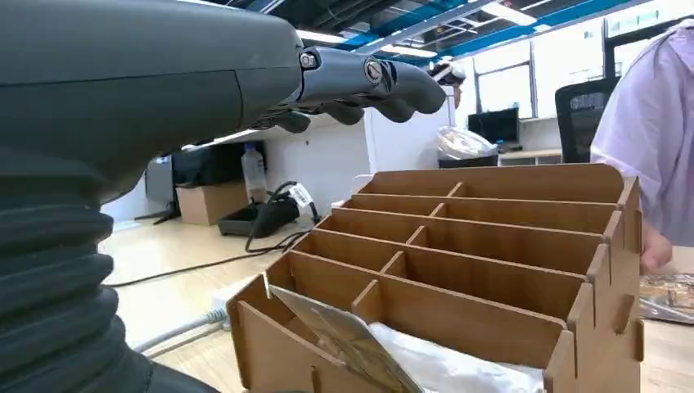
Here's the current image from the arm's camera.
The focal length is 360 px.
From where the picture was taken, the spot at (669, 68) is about 60.0 cm away.
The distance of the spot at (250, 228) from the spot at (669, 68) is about 87.1 cm.
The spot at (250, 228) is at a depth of 85.2 cm.
